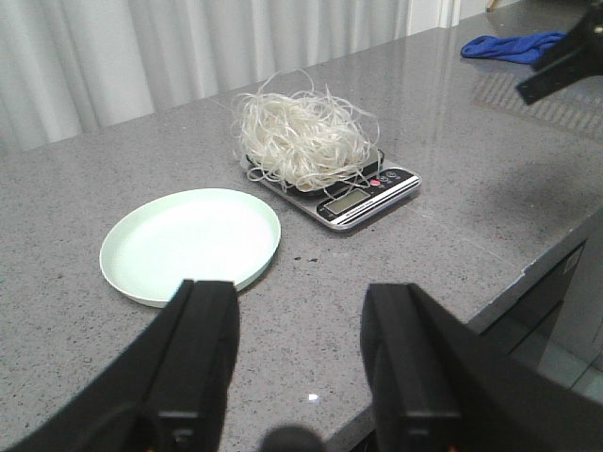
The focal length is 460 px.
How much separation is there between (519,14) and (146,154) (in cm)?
111.8

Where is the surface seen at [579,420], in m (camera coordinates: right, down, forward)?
(0.038, 0.029, 0.063)

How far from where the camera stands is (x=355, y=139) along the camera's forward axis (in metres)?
0.525

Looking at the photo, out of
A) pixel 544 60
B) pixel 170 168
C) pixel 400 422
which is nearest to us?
pixel 400 422

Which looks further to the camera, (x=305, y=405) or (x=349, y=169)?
(x=349, y=169)

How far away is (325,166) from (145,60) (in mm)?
445

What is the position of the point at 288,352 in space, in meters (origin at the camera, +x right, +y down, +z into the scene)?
(-0.011, 0.121, 0.380)

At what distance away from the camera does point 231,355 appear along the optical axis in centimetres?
10.4

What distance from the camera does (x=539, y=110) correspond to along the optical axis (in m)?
0.751

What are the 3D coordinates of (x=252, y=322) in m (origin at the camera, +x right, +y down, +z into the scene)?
(-0.044, 0.104, 0.408)

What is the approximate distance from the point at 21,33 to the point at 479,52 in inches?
33.08

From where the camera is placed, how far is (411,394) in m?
0.080

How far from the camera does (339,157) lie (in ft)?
1.692

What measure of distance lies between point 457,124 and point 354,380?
0.492 m

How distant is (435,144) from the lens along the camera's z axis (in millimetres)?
672

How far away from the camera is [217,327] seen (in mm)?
94

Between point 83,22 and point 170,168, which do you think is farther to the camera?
point 83,22

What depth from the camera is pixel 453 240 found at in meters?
0.489

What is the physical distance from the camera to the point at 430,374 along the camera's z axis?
0.278ft

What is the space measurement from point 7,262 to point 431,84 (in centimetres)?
73.5

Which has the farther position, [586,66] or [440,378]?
[586,66]

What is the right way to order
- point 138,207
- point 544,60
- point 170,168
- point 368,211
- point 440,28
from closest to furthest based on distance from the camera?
point 544,60, point 368,211, point 138,207, point 170,168, point 440,28

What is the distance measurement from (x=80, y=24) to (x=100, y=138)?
0.570 feet
